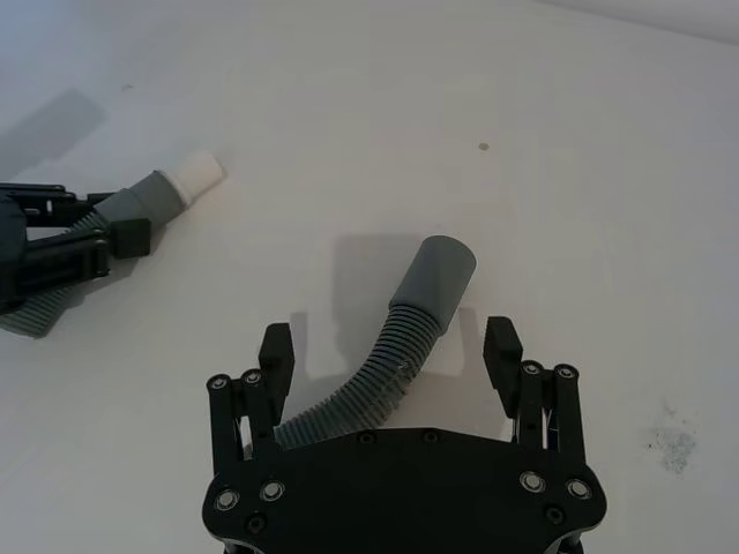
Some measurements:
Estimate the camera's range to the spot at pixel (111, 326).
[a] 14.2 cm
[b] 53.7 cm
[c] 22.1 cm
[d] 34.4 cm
[c] 22.1 cm
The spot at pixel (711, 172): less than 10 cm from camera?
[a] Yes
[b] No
[b] No
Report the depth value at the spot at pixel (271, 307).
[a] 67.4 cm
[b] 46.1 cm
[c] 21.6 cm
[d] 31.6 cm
[c] 21.6 cm
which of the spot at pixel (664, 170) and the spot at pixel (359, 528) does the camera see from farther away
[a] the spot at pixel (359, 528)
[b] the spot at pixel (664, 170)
[b] the spot at pixel (664, 170)
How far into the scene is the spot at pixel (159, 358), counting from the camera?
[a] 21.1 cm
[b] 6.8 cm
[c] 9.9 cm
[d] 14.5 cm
[a] 21.1 cm
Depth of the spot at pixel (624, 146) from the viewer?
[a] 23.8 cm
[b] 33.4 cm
[a] 23.8 cm
